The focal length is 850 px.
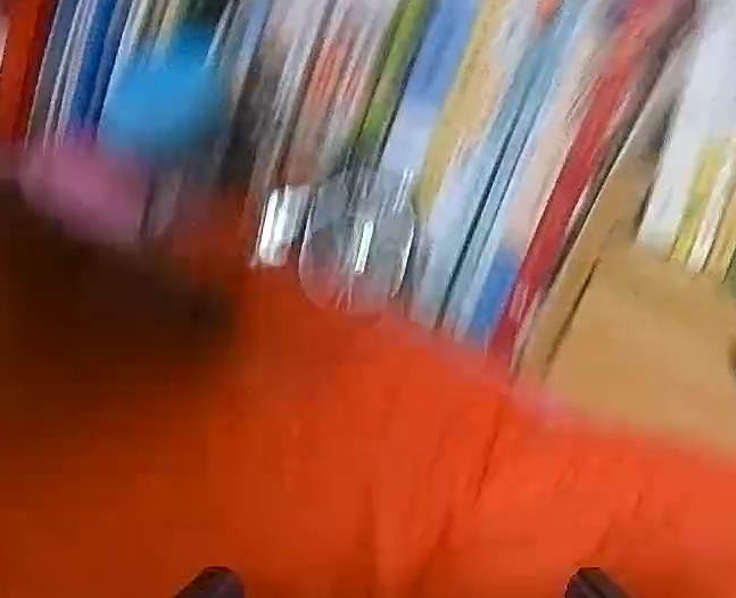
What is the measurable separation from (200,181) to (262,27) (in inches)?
3.93

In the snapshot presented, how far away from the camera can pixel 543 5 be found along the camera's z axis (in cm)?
42.6

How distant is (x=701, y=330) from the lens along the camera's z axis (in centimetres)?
38.7

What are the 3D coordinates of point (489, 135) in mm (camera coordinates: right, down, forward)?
(65, -90, 459)

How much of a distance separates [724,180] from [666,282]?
7.7cm

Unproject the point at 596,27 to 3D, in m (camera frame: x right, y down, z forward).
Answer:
(0.115, -0.141, 0.412)

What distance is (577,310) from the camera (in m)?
0.41

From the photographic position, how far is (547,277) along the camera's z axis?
1.404 ft

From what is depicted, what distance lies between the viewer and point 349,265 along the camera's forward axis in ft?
1.55

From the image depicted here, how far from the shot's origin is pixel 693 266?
0.44 m

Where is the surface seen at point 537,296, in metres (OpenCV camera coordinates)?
(0.086, -0.002, 0.431)

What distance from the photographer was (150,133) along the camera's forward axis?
46.9 centimetres

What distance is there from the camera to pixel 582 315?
41.2 centimetres

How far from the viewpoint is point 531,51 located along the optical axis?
43.5 cm
